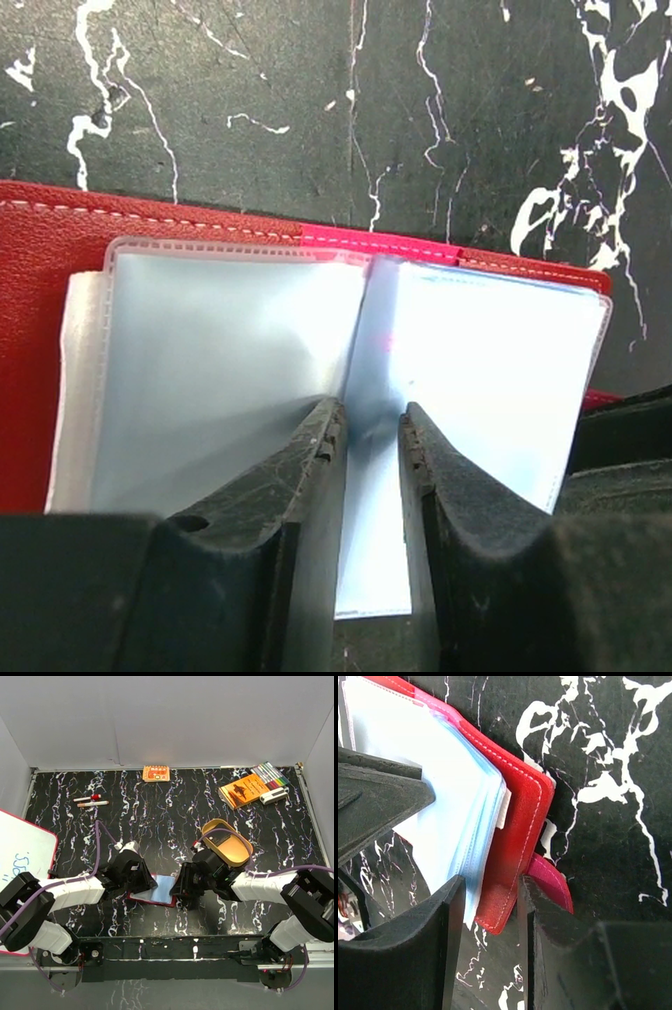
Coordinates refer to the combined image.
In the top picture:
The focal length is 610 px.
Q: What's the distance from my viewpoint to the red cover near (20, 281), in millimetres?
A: Maybe 106mm.
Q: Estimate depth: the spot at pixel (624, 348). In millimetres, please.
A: About 213mm from the camera.
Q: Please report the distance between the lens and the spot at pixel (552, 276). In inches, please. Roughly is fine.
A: It's about 7in away.
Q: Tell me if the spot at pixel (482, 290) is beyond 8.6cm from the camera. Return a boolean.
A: true
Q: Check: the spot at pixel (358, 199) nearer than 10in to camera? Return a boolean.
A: true
